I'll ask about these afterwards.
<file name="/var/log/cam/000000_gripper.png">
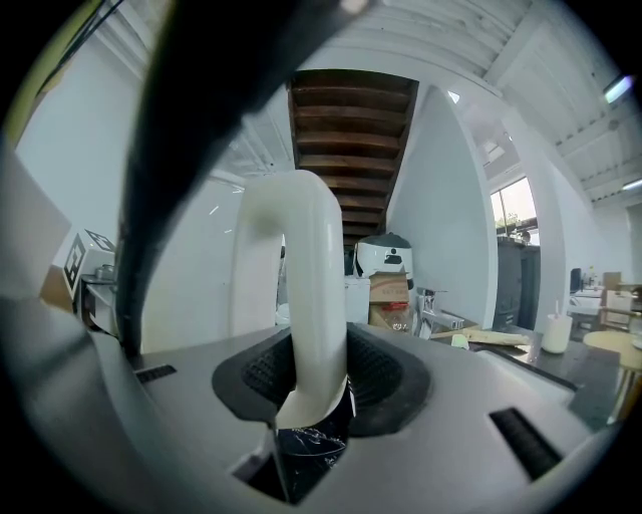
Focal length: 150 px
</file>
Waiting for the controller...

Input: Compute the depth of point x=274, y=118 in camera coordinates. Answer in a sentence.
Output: From where the picture was taken, point x=274, y=118 is about 1.38m away.
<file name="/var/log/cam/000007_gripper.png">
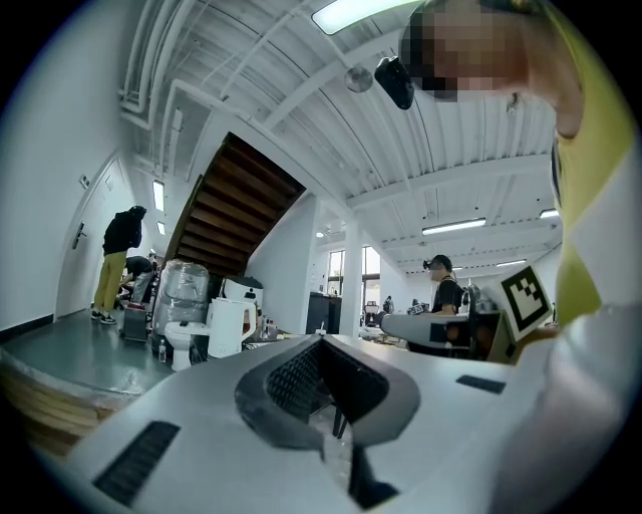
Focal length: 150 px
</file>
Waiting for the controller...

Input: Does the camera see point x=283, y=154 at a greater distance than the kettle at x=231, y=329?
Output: yes
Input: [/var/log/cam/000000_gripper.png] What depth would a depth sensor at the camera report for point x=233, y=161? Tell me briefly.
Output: Measured from the camera, point x=233, y=161 is 2.17m away.
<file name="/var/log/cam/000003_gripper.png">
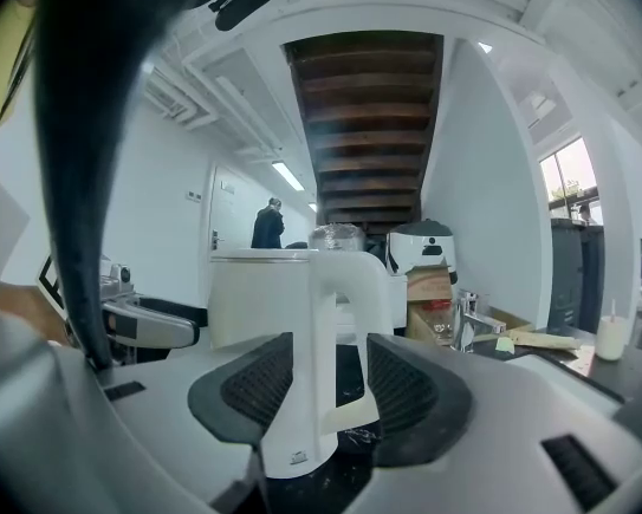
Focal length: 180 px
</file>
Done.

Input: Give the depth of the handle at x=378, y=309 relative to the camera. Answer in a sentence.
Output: The range from the camera to the handle at x=378, y=309 is 0.13m.
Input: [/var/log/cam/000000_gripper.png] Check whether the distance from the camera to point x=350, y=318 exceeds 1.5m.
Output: no
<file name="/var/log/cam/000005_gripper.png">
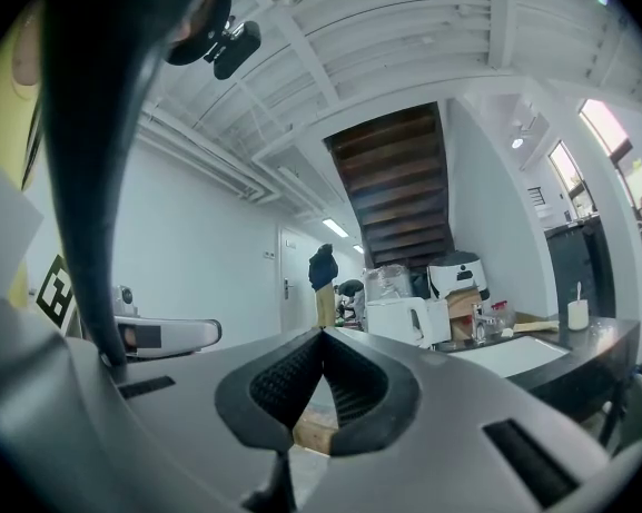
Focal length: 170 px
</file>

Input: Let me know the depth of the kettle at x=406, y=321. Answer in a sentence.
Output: The distance from the camera to the kettle at x=406, y=321 comes out to 0.46m.
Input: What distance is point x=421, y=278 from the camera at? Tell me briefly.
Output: Measured from the camera, point x=421, y=278 is 2.15m away.
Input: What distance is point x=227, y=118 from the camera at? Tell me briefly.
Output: The camera sees point x=227, y=118 at a depth of 1.34m.
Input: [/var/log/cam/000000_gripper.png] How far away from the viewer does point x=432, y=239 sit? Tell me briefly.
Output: Point x=432, y=239 has a depth from the camera of 1.14m.
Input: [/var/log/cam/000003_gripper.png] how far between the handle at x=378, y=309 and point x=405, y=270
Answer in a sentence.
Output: In the real scene, the handle at x=378, y=309 and point x=405, y=270 are separated by 1.08m, point to point.
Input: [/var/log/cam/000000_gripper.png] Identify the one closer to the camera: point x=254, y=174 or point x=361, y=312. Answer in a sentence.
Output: When point x=254, y=174 and point x=361, y=312 are compared by distance to the camera, the closer is point x=361, y=312.
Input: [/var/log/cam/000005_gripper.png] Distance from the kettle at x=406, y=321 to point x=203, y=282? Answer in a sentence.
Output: A string stretched from point x=203, y=282 to the kettle at x=406, y=321 would measure 2.03m.
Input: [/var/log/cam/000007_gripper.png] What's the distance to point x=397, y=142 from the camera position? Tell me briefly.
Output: Point x=397, y=142 is at a depth of 1.39m.
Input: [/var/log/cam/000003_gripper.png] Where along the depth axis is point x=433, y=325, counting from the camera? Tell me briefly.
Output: The estimated depth of point x=433, y=325 from the camera is 0.87m.
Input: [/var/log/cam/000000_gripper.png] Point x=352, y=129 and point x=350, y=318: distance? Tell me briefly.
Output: Point x=352, y=129 and point x=350, y=318 sit about 1.88m from each other.
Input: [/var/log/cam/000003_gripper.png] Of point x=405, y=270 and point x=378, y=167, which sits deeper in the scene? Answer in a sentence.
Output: Of point x=405, y=270 and point x=378, y=167, the more distant from the viewpoint is point x=378, y=167.
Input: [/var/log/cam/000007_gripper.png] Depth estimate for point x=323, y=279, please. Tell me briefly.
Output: The depth of point x=323, y=279 is 4.86m.
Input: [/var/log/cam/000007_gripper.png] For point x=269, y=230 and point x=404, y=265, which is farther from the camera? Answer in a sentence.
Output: Comparing point x=269, y=230 with point x=404, y=265, the object at greater depth is point x=404, y=265.
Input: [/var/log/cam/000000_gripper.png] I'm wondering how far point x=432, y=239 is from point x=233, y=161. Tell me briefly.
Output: The real-world distance between point x=233, y=161 and point x=432, y=239 is approximately 3.10m.
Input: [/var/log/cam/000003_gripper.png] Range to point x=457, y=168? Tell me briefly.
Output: The photo places point x=457, y=168 at a depth of 1.20m.
